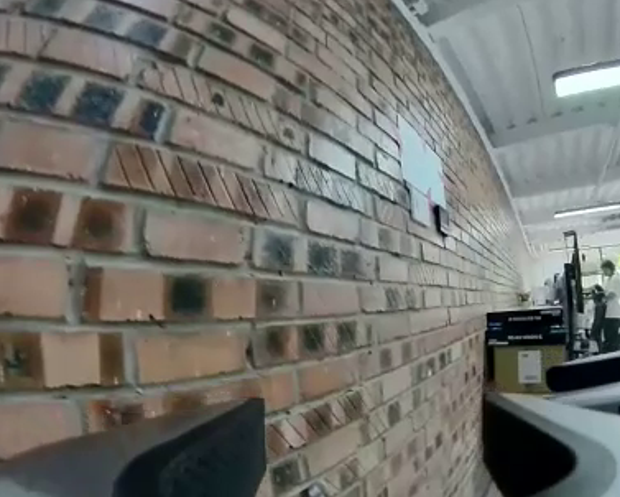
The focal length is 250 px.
- In this picture, how far from the camera is point (336,219)?
- 400 millimeters
- Does point (499,102) sit beyond the 700 millimeters mark from the camera? Answer yes or no.
- yes
- Do you think point (545,147) or point (165,353) is closer to the camera?
- point (165,353)
- Of point (518,311) and point (326,372), which lies nearer to the camera?
- point (326,372)
- Depth to point (482,260), please.
- 1010 millimeters
